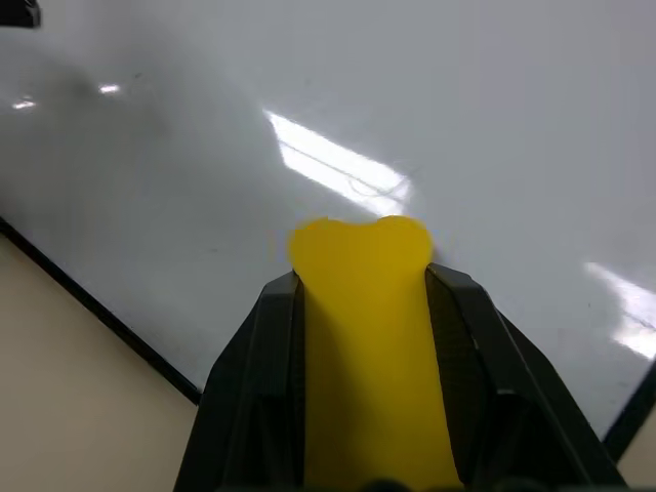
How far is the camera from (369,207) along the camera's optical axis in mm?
118

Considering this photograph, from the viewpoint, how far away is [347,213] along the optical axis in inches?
4.71

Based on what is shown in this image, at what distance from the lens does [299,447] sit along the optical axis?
6.7 cm

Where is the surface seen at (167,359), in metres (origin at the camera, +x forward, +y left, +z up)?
(0.117, 0.045, -0.033)

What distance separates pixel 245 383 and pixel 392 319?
38mm

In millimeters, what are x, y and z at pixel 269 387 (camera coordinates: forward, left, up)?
(62, 8, -22)

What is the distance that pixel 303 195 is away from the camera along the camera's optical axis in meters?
0.123

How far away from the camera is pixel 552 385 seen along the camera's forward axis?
63mm

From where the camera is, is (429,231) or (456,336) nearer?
(456,336)

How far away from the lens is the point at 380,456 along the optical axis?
8.0 centimetres

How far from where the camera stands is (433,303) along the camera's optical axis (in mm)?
88

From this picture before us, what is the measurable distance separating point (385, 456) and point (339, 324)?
0.028 metres

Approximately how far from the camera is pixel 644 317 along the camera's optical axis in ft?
0.309

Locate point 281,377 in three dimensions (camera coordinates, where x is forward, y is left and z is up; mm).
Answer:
(63, 6, -21)

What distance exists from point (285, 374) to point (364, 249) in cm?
4.0

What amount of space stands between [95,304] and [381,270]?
0.290 ft

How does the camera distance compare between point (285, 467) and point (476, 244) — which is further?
point (476, 244)

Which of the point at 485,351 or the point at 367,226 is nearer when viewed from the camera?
the point at 485,351

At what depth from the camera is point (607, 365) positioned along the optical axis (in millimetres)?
94

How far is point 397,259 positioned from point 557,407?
44 millimetres

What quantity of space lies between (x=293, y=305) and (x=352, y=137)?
2.53 inches
